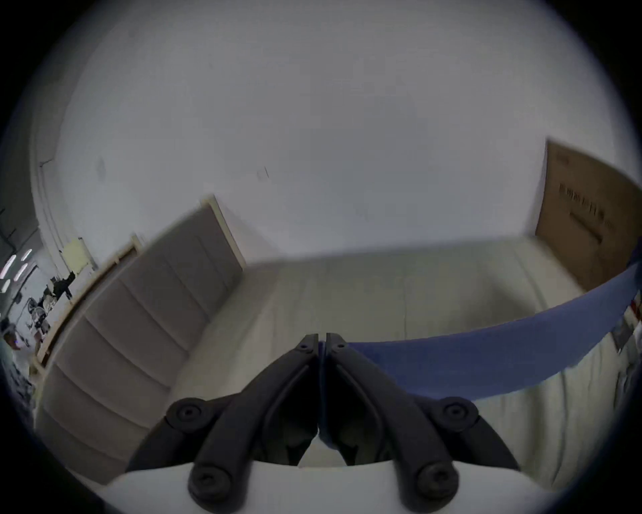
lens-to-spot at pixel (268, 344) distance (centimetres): 47
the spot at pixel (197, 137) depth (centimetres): 56
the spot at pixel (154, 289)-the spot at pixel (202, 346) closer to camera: spot at pixel (154, 289)
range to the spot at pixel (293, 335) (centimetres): 48
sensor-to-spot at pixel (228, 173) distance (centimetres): 64
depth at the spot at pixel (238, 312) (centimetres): 60
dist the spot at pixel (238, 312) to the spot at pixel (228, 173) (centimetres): 53
